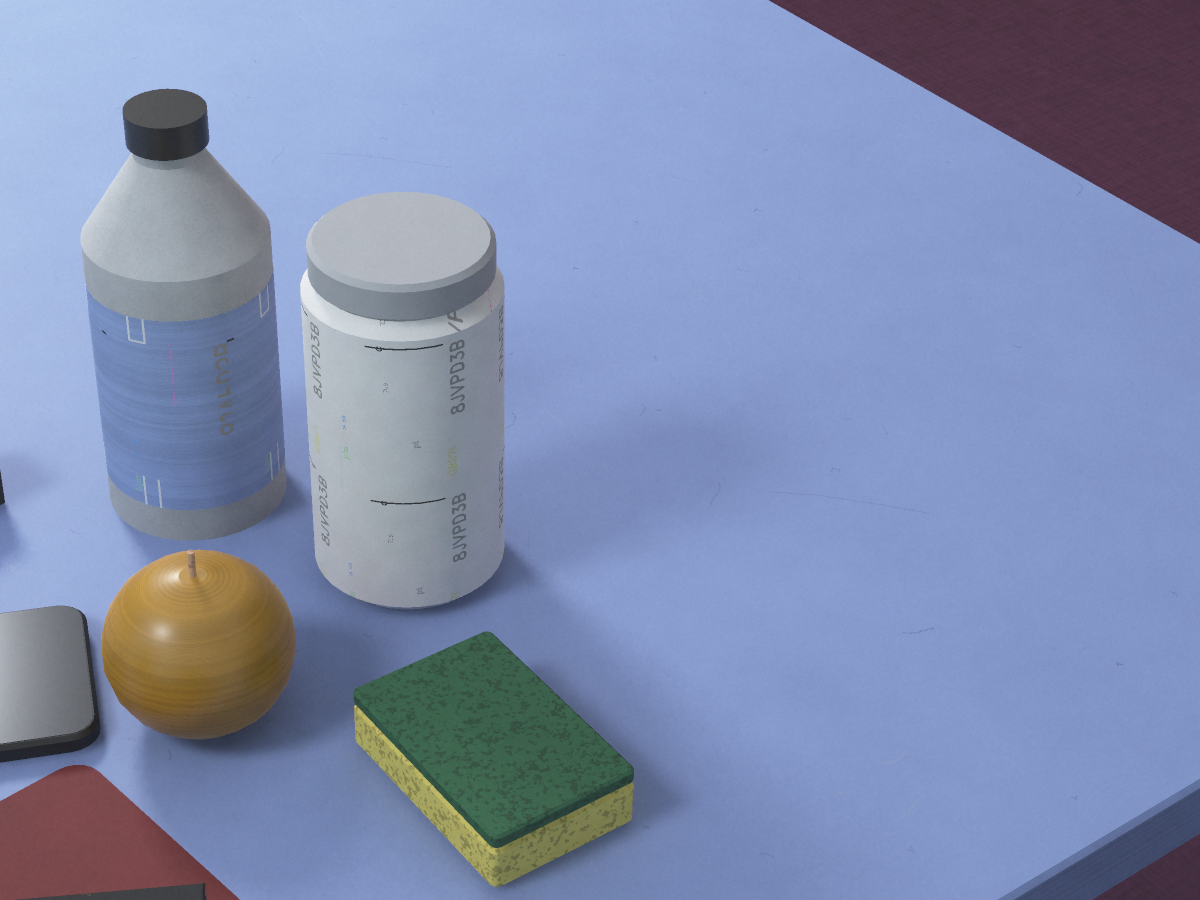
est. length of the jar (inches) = 6.1
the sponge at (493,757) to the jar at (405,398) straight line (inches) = 5.1
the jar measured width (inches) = 2.8
